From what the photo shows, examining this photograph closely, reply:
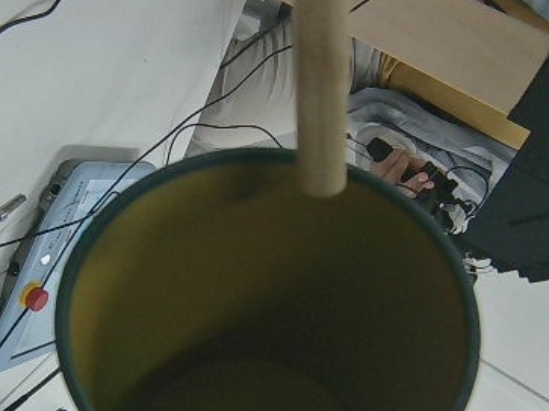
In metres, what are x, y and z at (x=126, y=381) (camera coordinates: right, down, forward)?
(-0.037, 0.044, 0.172)

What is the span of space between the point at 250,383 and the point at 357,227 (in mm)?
67

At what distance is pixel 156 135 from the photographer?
1.00 meters

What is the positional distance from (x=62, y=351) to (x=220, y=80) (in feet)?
3.51

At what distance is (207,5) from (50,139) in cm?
30.5

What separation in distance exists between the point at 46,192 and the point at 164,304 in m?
0.67

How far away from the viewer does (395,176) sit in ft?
3.90

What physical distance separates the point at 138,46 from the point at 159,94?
4.81 inches

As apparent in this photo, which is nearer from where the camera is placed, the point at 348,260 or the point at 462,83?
the point at 348,260

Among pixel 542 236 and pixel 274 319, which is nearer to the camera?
pixel 274 319

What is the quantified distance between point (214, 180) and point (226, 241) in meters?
0.02

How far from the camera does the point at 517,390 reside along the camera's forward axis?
230.2 centimetres

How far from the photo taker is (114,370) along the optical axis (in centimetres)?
16.3

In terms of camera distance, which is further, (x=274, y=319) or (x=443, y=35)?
(x=443, y=35)

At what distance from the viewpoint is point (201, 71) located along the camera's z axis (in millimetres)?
1035

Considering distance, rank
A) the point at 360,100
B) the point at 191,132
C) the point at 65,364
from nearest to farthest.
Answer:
the point at 65,364 → the point at 191,132 → the point at 360,100

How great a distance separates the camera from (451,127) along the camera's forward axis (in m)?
1.39

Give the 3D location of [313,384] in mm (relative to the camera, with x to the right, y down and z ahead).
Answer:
(11, 50, 195)

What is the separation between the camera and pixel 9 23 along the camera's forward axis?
0.60m

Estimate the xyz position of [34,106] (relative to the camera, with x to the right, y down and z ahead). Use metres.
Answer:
(-0.240, -0.100, 0.695)

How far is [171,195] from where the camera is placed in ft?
0.48

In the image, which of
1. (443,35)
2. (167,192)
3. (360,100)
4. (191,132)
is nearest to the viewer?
(167,192)

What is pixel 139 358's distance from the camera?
0.17m
